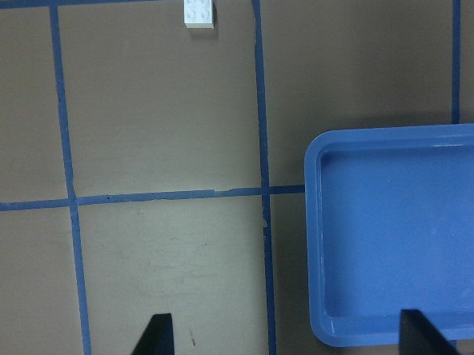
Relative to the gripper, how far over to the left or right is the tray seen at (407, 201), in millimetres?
Right: 179 mm.
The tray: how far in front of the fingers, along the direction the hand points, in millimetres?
About 313 mm.
